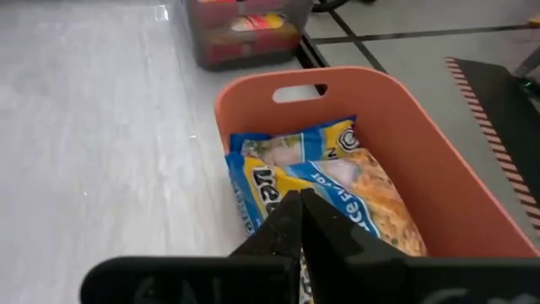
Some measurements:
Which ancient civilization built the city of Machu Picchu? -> The Inca
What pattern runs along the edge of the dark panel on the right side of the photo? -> A row of alternating reddish and pale stripes runs along its edge.
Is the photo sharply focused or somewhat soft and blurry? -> Somewhat soft and blurry
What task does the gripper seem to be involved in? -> It seems to be picking up a bagged product from a bin or placing it there.
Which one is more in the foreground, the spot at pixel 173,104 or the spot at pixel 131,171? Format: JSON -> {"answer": "spot at pixel 131,171"}
